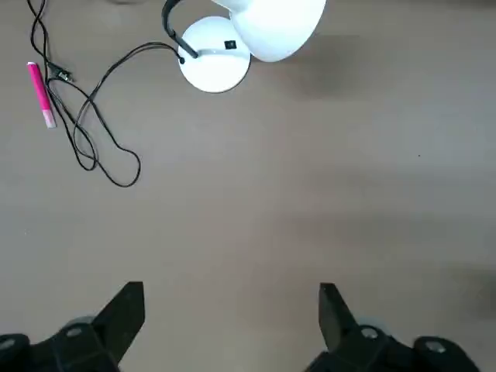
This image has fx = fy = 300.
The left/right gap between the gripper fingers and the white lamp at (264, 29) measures 2 cm to the right.
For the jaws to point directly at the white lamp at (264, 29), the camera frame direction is up.
